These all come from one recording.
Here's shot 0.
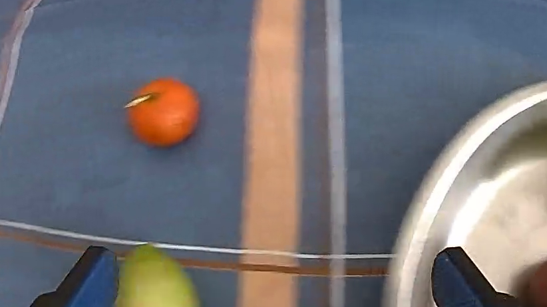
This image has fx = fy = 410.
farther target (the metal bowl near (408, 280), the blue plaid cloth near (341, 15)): the blue plaid cloth
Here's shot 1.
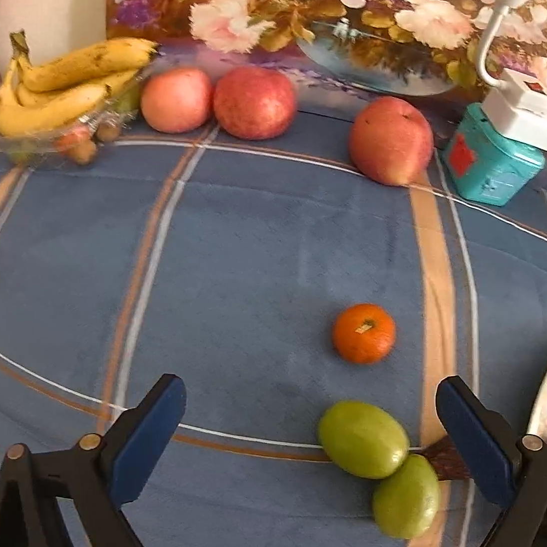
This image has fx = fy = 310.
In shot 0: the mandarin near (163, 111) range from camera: 8 inches
